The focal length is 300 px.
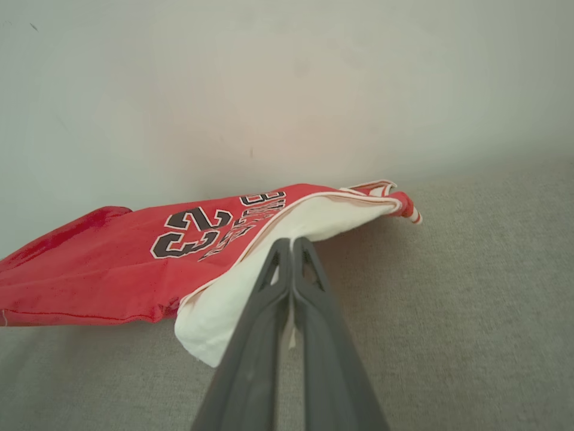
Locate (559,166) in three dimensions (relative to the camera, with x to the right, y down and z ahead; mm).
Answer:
(267, -49, 267)

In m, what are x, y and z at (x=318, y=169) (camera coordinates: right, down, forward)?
(0.051, -0.073, 0.468)

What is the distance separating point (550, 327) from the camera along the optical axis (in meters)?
0.168

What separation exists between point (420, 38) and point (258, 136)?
23.9 cm

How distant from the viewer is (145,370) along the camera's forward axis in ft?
0.787

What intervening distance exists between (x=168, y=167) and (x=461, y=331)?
0.480 m

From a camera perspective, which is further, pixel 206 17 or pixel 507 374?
pixel 206 17

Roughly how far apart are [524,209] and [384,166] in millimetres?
225

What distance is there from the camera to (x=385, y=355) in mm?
188

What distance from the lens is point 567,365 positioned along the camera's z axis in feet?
0.494

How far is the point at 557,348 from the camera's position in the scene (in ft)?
0.520

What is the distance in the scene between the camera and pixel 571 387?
143mm

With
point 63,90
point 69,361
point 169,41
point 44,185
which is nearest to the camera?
point 69,361

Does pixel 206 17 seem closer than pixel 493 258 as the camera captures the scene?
No

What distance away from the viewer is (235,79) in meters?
0.394

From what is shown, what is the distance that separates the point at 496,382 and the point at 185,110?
0.460 m

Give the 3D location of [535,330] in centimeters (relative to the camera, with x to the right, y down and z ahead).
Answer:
(16.0, 7.3, 16.9)

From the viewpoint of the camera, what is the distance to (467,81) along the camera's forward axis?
35.0 centimetres

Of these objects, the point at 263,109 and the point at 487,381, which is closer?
the point at 487,381

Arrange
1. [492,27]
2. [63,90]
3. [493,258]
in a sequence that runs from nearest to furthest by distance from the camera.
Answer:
[493,258] < [492,27] < [63,90]

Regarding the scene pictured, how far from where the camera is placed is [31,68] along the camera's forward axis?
0.422 metres

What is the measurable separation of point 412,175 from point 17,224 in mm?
858

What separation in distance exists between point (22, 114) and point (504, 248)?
2.207 ft
